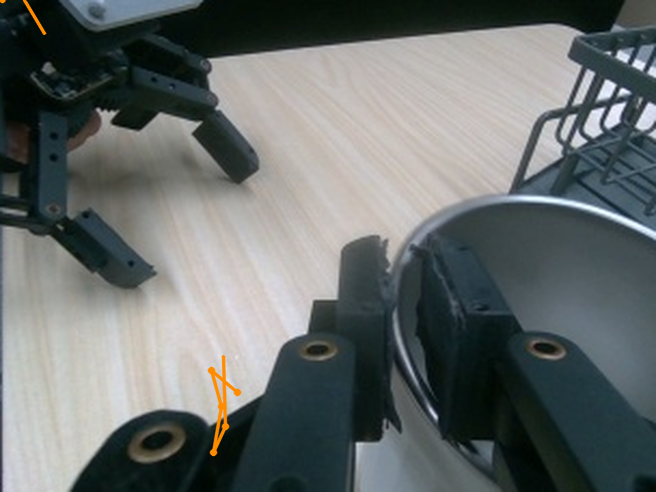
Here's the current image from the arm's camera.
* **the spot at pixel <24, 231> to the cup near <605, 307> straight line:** 27.4 centimeters.
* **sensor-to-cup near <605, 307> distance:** 16.1 centimeters.
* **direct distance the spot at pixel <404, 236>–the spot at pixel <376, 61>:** 23.9 centimeters.
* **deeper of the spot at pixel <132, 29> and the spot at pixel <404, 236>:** The spot at pixel <404, 236>.
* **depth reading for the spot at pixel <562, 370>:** 6.4 centimeters.
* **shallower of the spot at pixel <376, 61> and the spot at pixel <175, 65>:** The spot at pixel <175, 65>.
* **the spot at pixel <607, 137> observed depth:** 28.6 centimeters.
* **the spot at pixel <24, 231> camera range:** 25.3 centimeters.
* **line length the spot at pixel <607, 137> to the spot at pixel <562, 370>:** 27.9 centimeters.
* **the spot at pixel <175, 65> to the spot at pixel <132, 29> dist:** 6.4 centimeters.
